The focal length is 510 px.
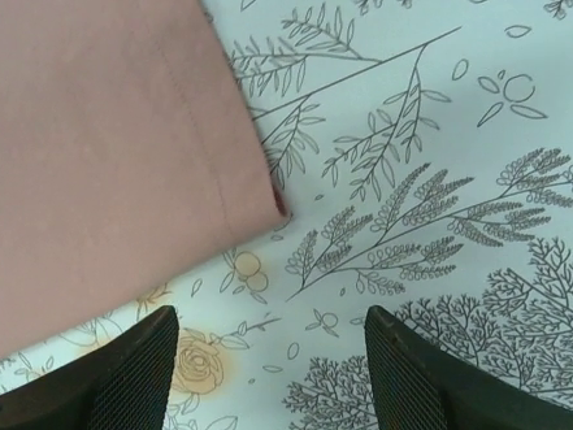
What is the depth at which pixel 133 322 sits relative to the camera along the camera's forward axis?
211 millimetres

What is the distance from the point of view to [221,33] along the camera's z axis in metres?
0.175

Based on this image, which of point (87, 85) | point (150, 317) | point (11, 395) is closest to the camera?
point (11, 395)

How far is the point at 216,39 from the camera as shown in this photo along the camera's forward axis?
0.578 feet

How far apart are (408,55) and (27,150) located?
0.499ft

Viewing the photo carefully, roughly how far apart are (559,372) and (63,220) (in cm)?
19.4

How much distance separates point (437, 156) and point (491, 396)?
0.096 metres

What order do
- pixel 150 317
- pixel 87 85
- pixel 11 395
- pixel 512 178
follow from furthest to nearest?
pixel 87 85 > pixel 512 178 > pixel 150 317 > pixel 11 395

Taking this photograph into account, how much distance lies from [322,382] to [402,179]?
0.082 metres

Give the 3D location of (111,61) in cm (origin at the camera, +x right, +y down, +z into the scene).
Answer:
(-6.4, -5.6, 18.9)

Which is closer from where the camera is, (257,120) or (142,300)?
(257,120)

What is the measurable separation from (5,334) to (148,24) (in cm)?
15.8

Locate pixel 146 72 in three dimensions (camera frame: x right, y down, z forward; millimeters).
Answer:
(-50, -51, 186)

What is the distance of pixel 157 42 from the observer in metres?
0.182

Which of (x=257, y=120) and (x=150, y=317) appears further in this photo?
(x=257, y=120)

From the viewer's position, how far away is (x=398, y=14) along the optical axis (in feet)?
0.521

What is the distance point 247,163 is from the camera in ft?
0.596

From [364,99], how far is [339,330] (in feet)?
0.266

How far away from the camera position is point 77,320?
219 millimetres

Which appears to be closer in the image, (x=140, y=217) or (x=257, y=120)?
(x=257, y=120)

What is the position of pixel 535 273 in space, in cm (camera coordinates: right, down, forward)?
(7.9, 1.9, 16.2)

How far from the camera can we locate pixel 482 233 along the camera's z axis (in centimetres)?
16.4

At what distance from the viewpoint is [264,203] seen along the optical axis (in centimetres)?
18.3
